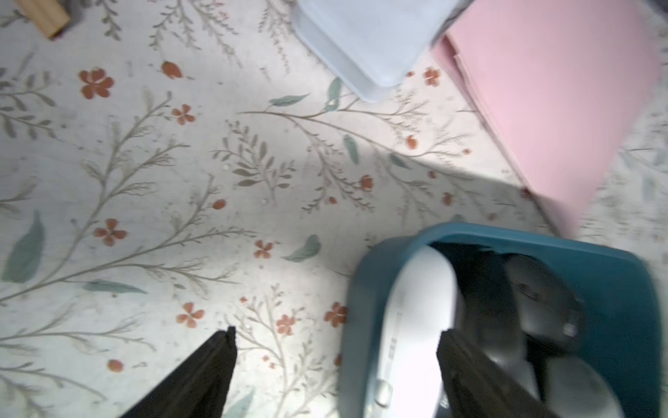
How far forward along the gripper's axis does the pink folder at (555,67) sit relative to the gripper's fingertips?
(A) 22 in (B) 8 in (C) 13 in

B

What side-to-side motion aligns the claw with the grey-white mouse at (550,308)?
(A) right by 6 in (B) left by 6 in

A

How far must the jaws travel forward to reach the level of the grey-white mouse at (550,308)?
(A) 3 in (B) 5 in (C) 7 in (D) 2 in

D

